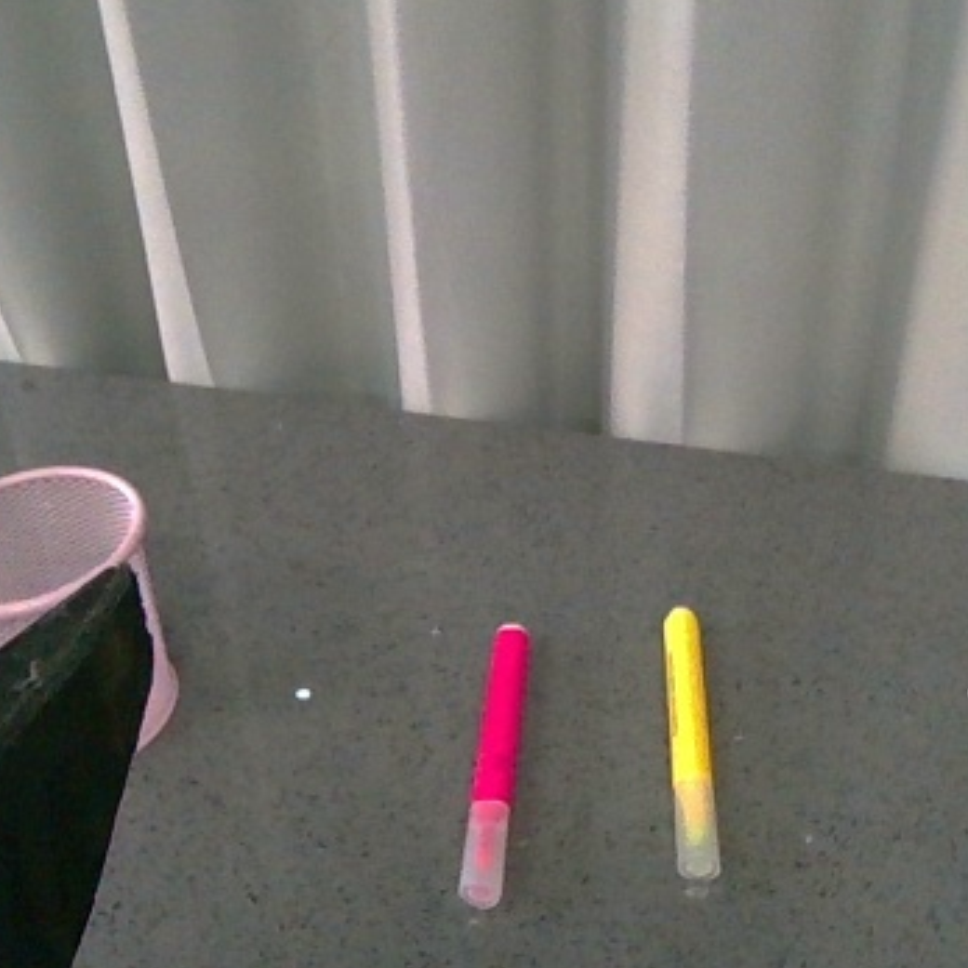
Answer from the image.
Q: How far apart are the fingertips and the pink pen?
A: Around 38.2 centimetres.
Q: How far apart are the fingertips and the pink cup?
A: Around 43.5 centimetres.
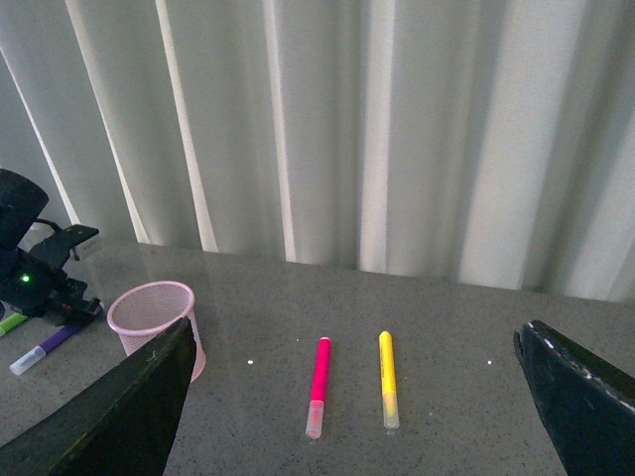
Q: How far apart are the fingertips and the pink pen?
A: Around 37.6 centimetres.
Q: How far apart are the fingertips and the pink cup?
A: Around 43.7 centimetres.
